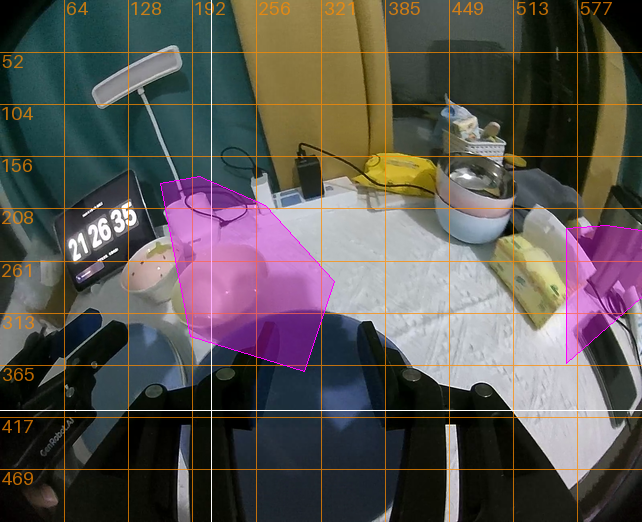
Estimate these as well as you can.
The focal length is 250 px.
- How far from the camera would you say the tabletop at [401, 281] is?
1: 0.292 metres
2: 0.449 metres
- 1
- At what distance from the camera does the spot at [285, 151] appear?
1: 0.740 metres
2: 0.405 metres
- 2
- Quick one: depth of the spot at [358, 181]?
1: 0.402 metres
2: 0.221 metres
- 1
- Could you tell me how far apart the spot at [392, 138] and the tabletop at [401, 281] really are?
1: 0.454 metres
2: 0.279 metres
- 2
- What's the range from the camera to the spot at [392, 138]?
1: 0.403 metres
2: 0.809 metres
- 1
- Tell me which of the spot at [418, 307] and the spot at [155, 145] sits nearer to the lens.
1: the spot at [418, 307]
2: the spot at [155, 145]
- 1
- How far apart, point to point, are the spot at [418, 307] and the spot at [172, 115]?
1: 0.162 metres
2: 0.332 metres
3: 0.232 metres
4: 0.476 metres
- 4
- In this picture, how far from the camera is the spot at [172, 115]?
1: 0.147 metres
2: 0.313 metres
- 2
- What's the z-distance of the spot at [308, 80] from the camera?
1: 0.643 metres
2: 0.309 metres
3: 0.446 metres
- 2
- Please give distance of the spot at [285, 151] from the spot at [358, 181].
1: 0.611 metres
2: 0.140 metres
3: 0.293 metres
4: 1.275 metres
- 2
